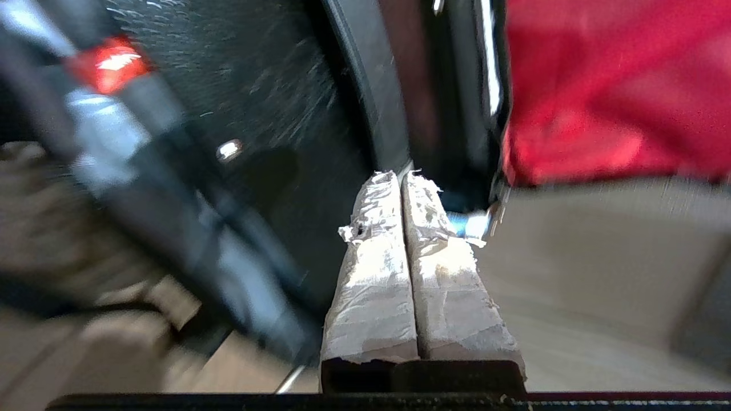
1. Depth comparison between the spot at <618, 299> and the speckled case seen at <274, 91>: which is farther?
spot at <618, 299>
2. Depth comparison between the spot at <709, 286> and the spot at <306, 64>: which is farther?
spot at <709, 286>
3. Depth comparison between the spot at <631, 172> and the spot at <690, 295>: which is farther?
spot at <690, 295>
